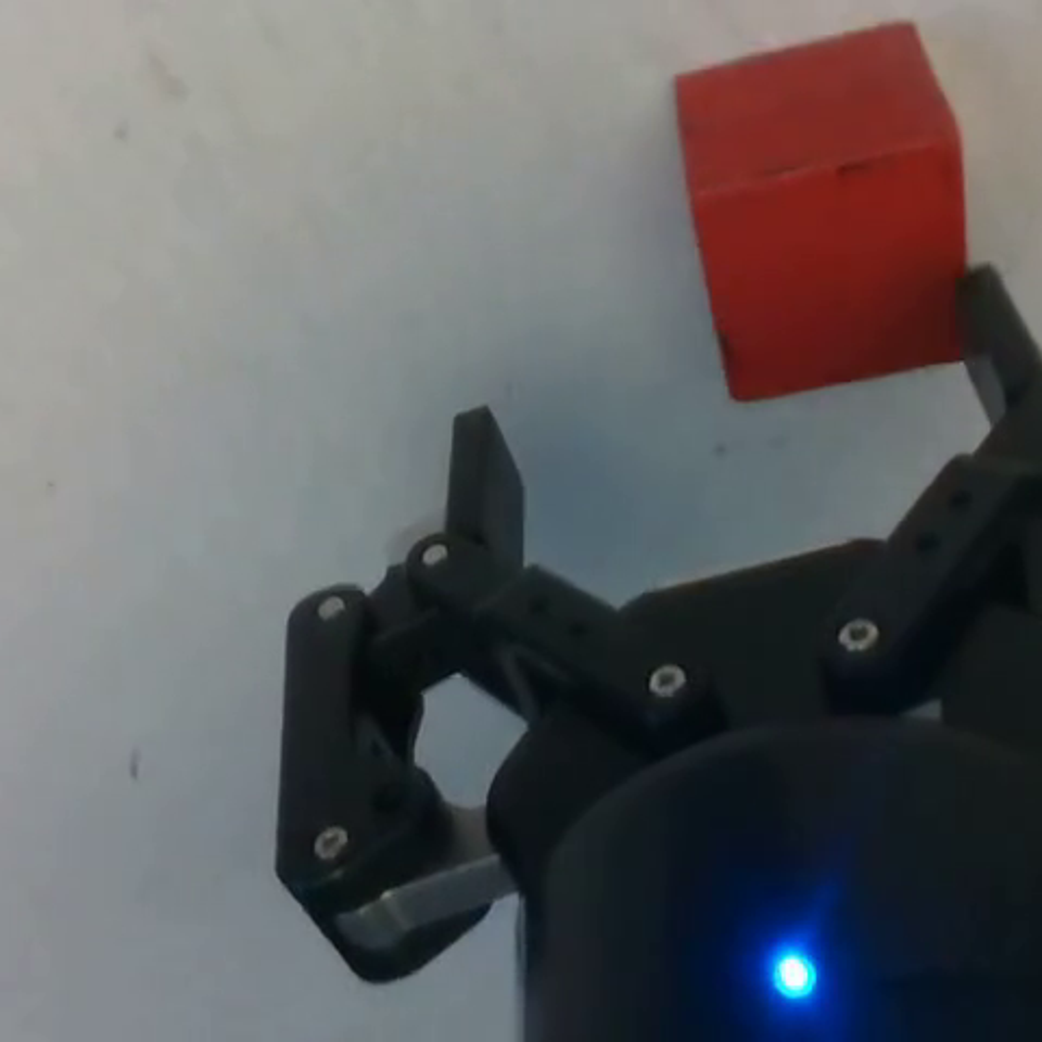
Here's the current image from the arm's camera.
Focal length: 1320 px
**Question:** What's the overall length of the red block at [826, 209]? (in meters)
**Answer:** 0.068 m

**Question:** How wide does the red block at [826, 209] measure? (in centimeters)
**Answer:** 4.7 cm

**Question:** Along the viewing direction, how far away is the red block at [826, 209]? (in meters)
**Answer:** 0.240 m

